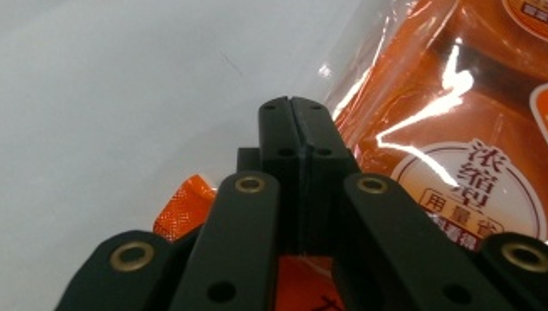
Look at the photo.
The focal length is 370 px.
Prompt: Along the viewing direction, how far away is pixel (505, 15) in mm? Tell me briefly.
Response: 107 mm or so.

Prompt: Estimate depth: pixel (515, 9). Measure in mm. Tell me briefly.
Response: Approximately 107 mm.

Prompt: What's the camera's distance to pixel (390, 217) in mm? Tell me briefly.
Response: It's about 64 mm away.

